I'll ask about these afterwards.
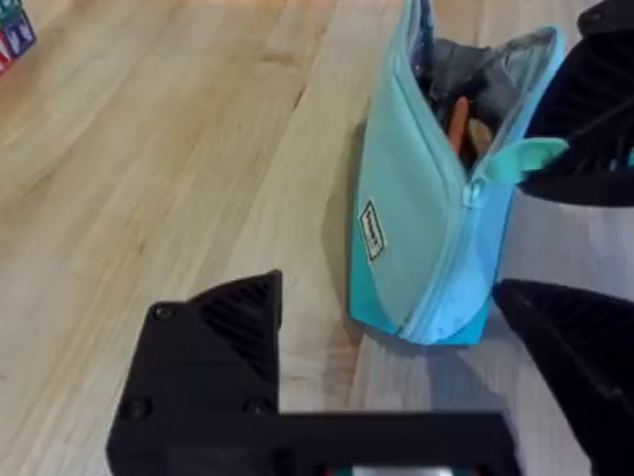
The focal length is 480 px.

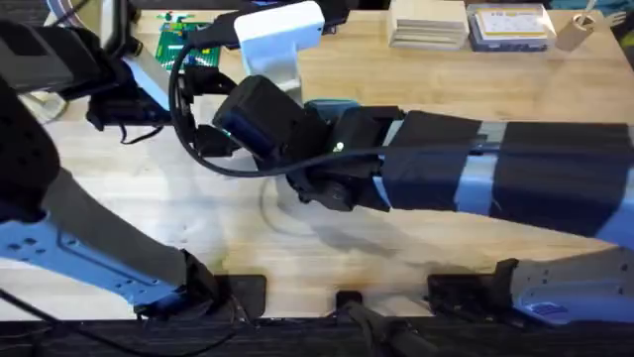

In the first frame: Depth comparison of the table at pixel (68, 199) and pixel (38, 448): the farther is the table at pixel (68, 199).
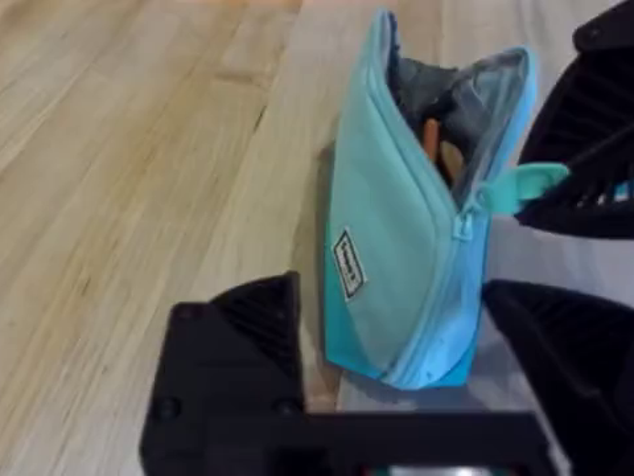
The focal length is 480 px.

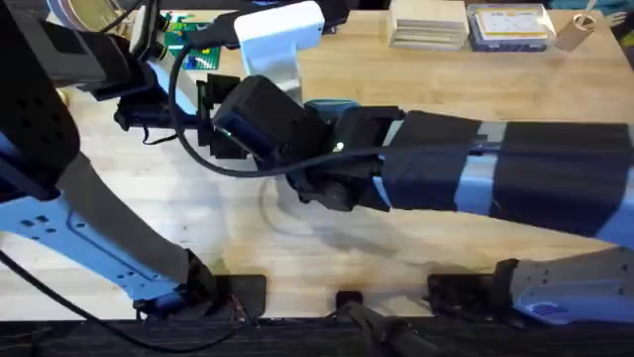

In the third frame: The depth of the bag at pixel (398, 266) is 0.218 meters.
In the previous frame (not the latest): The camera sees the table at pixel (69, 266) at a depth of 0.260 meters.
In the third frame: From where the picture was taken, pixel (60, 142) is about 0.311 meters away.
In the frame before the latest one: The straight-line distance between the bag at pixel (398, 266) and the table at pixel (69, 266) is 0.179 meters.
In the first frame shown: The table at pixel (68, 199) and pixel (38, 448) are 0.156 meters apart.
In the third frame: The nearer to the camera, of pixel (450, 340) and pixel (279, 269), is pixel (450, 340).
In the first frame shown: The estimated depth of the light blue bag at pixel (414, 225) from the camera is 0.243 meters.
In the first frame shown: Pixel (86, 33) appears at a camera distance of 0.402 meters.
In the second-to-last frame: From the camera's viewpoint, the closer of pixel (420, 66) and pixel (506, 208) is pixel (506, 208).
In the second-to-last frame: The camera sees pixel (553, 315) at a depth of 0.179 meters.
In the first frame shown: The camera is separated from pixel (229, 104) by 0.373 meters.
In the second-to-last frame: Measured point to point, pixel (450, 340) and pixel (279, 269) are 0.109 meters apart.
